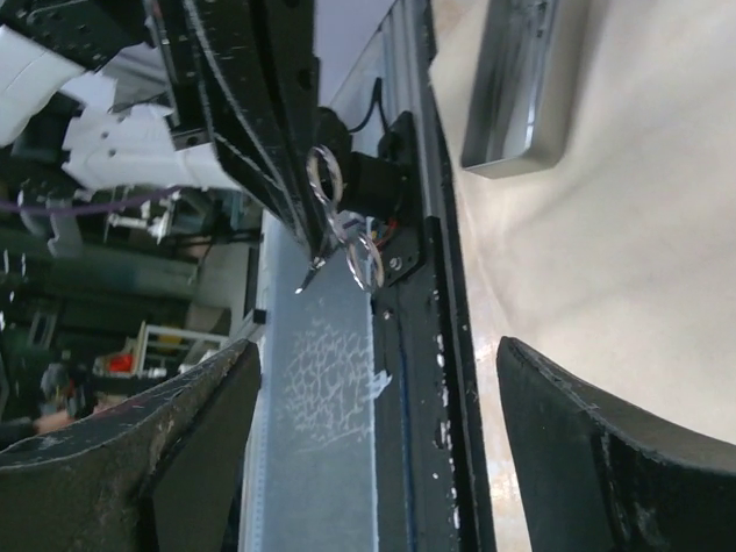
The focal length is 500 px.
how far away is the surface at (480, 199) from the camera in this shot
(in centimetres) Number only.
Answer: 42.1
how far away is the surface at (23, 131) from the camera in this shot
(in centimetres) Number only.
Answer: 44.6
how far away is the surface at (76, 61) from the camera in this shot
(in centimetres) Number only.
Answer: 32.5
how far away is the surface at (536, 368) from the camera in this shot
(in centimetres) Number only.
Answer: 11.5
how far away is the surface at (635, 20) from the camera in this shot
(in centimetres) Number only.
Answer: 30.7
